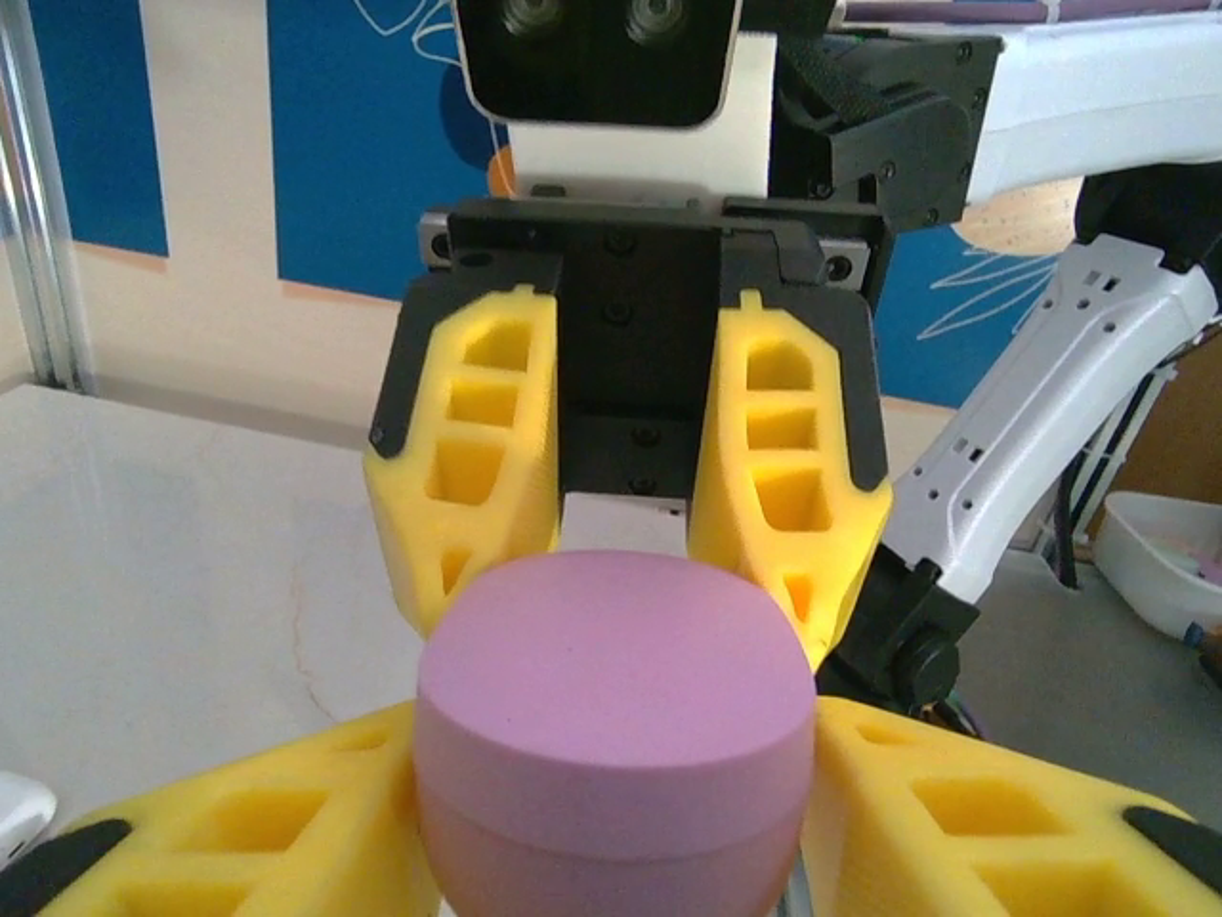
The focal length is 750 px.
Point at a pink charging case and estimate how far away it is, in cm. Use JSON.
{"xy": [617, 702], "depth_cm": 6.5}
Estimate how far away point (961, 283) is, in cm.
65.3
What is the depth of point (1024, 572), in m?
0.71
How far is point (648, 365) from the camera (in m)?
0.16
